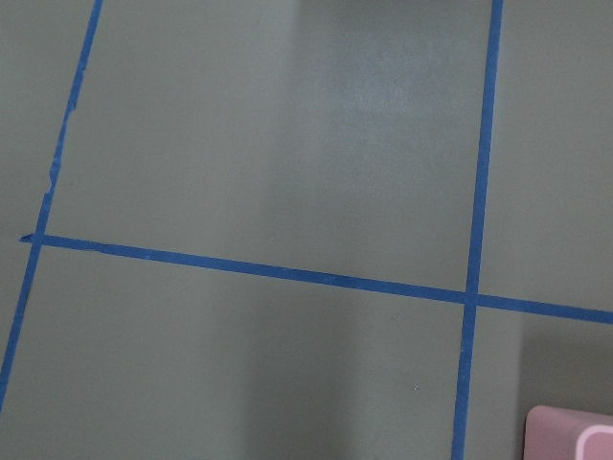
Depth ordering question: the spot at x=94, y=58 in front of the spot at x=408, y=429 relative to the camera? True or false?

false

What's the distance to the spot at x=52, y=328 from the camera position? Answer in m. Roughly is fine. Use a full sentence.

The scene depth at the spot at x=52, y=328 is 0.40 meters.

Please estimate how far the spot at x=408, y=429 lies from the spot at x=583, y=266. Answer in m. Roughly is fine. Reply in plain English.

Straight-line distance, the spot at x=408, y=429 to the spot at x=583, y=266: 0.20 meters.

0.55 meters — is the spot at x=138, y=351 closer than that to the camera? True or false?

true

